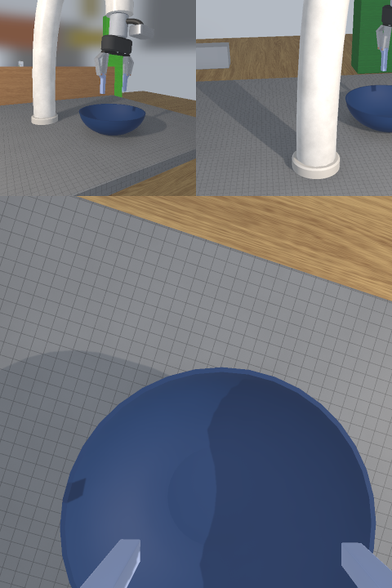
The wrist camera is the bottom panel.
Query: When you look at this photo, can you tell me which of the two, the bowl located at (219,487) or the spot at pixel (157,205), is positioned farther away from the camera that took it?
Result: the spot at pixel (157,205)
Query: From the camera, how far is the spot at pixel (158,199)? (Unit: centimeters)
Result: about 104 centimeters
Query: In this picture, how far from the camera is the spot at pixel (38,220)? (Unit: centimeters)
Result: about 26 centimeters
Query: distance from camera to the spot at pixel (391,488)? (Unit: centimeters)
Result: about 25 centimeters
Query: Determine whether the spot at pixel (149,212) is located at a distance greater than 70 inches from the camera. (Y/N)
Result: N
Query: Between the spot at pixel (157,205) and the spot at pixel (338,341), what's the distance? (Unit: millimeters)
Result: about 991 millimeters
